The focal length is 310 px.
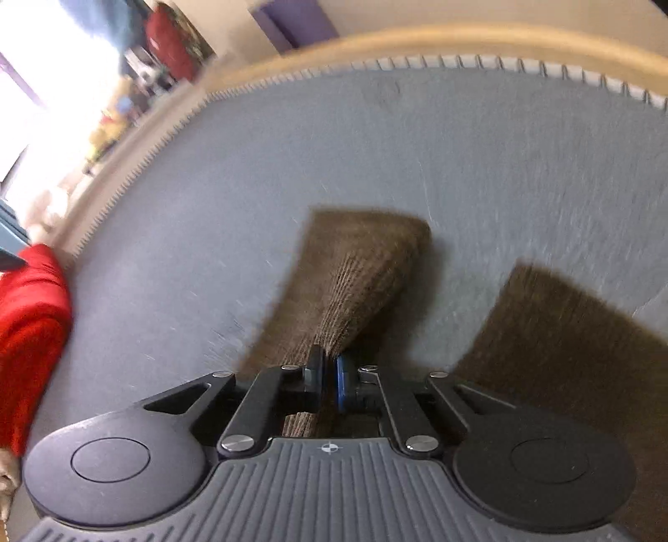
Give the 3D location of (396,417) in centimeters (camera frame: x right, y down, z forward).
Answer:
(1.4, 3.1, 6.7)

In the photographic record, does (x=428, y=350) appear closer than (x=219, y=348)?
Yes

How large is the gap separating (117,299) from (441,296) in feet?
1.771

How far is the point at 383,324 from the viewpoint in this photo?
0.198 m

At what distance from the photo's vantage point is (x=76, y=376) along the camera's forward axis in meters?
0.463

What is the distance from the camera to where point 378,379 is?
0.302 feet

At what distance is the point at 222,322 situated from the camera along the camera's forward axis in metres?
0.256

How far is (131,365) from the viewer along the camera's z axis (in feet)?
1.063

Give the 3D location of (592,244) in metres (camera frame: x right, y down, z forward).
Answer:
(0.173, -0.026, 0.156)

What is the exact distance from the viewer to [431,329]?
0.189 meters

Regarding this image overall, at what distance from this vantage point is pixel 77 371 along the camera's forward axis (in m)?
0.472

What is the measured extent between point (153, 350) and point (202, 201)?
241mm

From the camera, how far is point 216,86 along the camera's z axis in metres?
0.909

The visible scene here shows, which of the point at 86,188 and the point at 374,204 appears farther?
the point at 86,188

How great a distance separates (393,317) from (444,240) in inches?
2.75

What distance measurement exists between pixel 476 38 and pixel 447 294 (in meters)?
0.392

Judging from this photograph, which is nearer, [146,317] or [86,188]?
[146,317]

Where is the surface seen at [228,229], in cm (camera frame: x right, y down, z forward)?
(-12.2, -6.1, 33.8)

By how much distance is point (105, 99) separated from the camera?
0.801 m

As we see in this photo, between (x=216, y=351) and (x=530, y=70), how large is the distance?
48.0cm

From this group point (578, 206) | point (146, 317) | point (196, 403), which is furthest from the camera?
point (146, 317)

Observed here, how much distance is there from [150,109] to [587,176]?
1.319m

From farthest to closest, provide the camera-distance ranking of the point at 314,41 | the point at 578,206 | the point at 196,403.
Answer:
1. the point at 314,41
2. the point at 578,206
3. the point at 196,403
